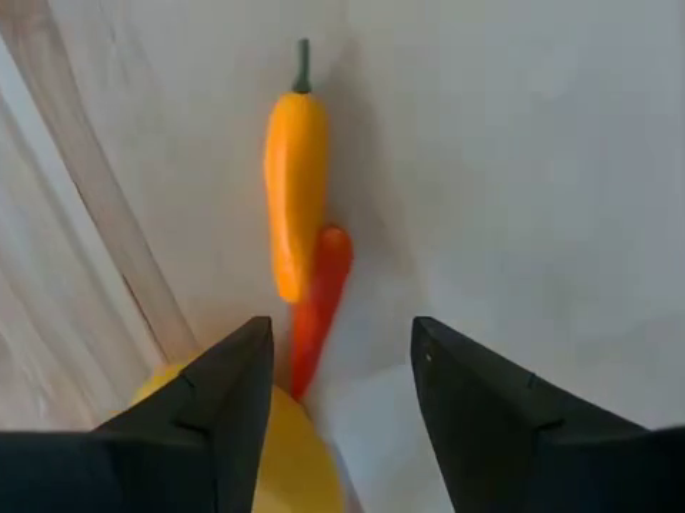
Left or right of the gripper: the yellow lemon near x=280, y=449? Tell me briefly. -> Easy: left.
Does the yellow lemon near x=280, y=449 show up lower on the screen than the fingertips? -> Yes.
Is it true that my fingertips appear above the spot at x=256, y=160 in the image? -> No.
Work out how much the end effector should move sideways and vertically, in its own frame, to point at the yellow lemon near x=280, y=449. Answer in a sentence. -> Move 1.7 cm to the left and 3.7 cm down.
